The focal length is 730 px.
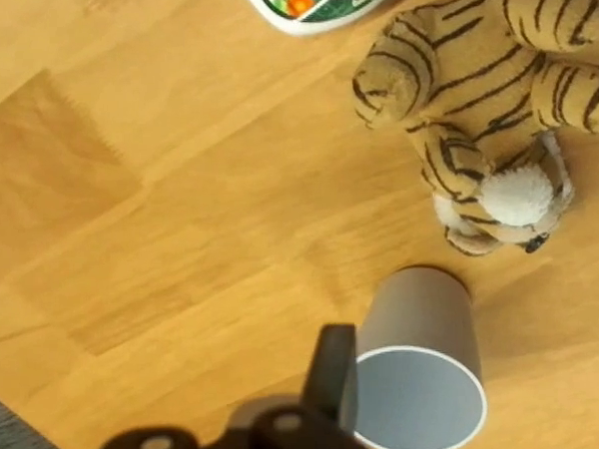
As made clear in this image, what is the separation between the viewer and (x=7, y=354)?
1.763ft

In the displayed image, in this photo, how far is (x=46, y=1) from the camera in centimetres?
38.4

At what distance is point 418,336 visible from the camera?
353 mm

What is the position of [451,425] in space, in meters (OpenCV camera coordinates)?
(0.081, 0.107, 0.378)

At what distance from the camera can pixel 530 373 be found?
17.35 inches

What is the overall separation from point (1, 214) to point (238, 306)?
14.7 cm

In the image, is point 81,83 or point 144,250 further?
point 144,250

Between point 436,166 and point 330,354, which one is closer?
point 330,354

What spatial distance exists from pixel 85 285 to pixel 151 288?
4.3 centimetres

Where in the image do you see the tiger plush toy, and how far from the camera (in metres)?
(485,99), 0.299 metres

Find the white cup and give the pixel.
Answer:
[420, 392]

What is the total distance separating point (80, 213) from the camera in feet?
1.48

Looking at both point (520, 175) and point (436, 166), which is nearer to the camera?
point (436, 166)

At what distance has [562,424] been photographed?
1.500ft

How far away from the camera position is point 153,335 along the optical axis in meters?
0.50

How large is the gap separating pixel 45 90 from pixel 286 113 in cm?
12.7

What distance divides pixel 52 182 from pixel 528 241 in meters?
0.27

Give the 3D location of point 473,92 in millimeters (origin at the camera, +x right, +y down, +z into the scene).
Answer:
(71, -54, 297)

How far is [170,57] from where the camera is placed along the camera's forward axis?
1.259 ft
